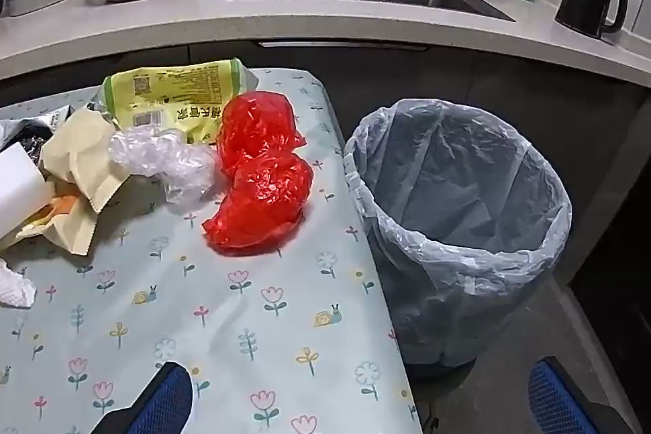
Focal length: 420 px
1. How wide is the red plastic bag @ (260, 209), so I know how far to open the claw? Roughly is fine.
0.06 m
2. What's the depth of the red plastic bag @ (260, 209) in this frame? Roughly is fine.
I'd say 0.29 m.
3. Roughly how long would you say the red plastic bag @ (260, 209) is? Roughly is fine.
My estimate is 0.09 m.
